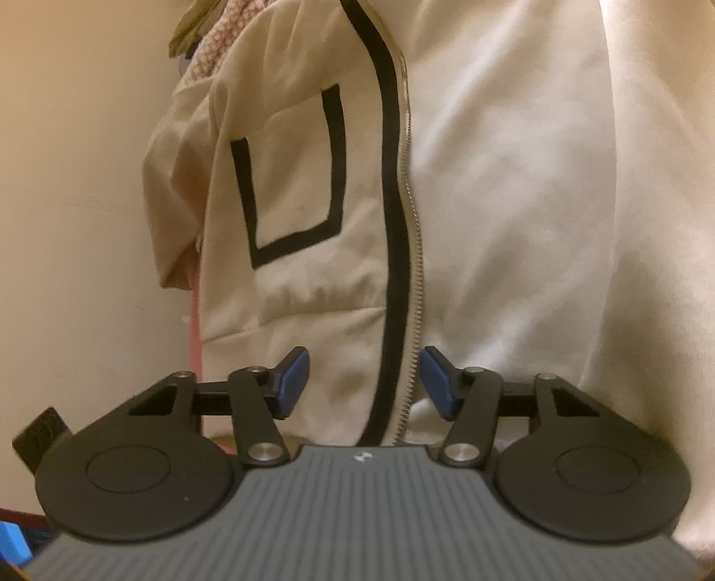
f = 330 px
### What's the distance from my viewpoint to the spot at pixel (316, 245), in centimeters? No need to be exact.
20 centimeters

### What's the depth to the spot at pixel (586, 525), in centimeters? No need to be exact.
3 centimeters

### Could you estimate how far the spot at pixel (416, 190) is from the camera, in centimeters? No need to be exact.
16 centimeters

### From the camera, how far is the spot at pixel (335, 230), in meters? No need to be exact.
0.19 meters

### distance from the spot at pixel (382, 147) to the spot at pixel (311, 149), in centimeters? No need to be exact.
7 centimeters

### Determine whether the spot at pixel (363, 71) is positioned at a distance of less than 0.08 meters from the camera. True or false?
false

